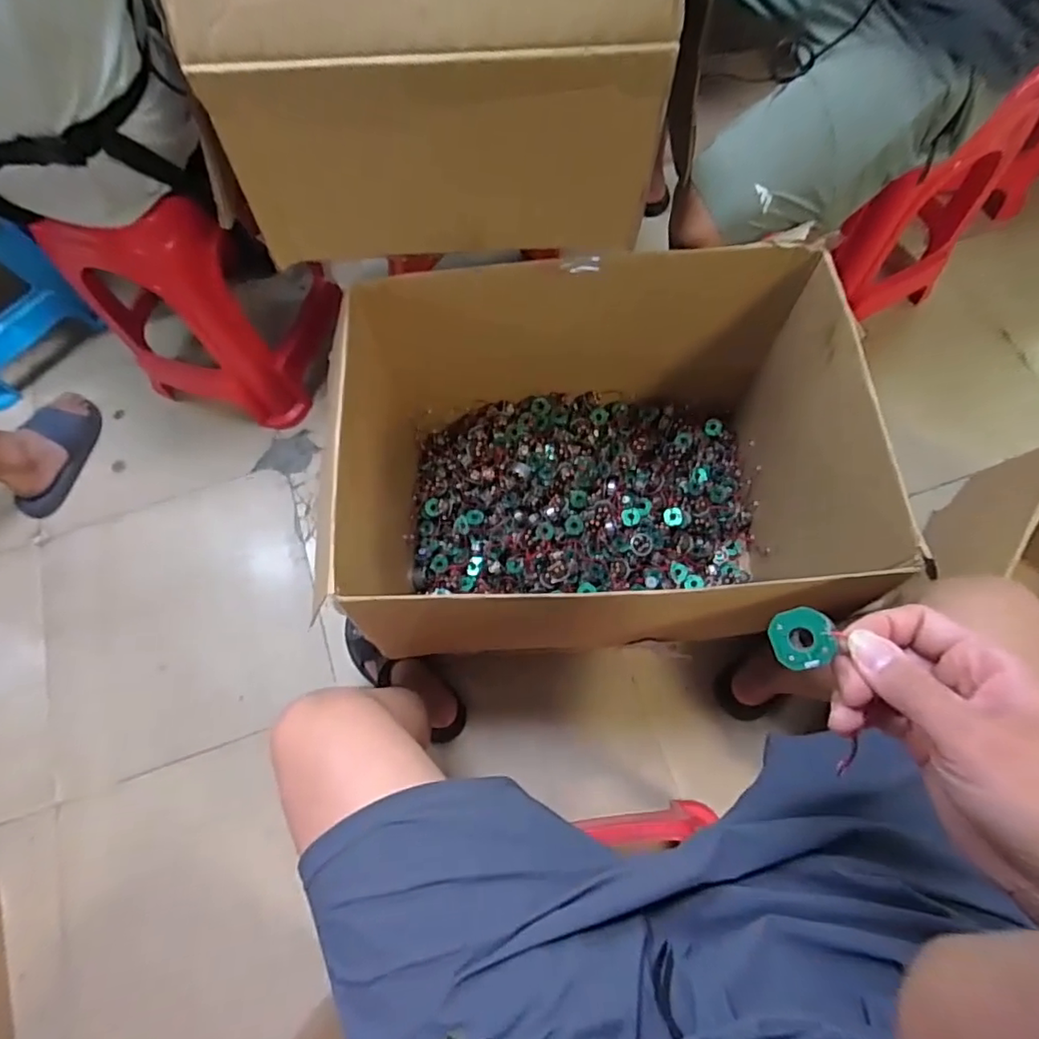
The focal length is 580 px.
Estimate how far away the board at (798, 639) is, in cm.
30.4
